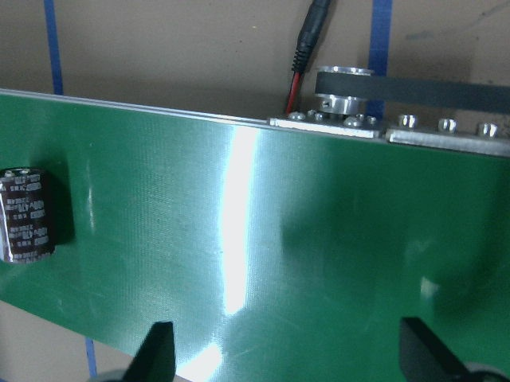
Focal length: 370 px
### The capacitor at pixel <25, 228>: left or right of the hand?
left

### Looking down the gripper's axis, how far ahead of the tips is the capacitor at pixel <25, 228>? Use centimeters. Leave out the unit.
5.6

